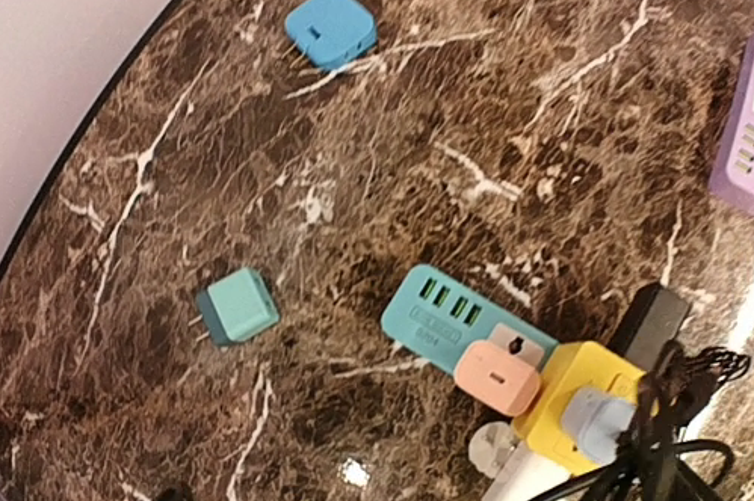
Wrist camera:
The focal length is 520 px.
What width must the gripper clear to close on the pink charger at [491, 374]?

That'd be about 2.7 cm.

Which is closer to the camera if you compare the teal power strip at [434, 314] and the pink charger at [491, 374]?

the pink charger

